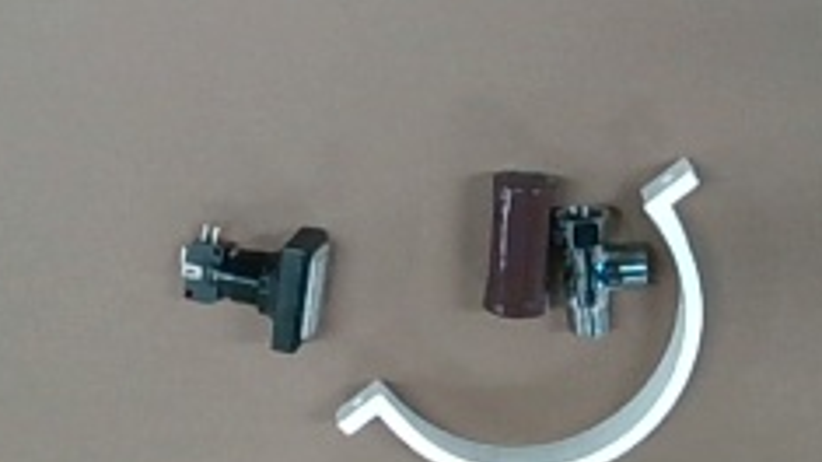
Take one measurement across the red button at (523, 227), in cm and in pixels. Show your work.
Real span ≈ 6.4 cm
Edges: (518, 317), (527, 174)
Apparent span = √((527 - 518)² + (317 - 174)²) = 143 px
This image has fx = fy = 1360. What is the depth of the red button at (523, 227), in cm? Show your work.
Depth = focal length × real span / apparent span = 1360 × 6.4 / 143 = 60.9 cm
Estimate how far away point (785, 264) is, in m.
0.62
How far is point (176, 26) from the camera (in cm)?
60.0
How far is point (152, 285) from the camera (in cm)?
62.8
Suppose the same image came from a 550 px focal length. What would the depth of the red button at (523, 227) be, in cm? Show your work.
Depth = focal length × real span / apparent span = 550 × 6.4 / 143 = 24.6 cm
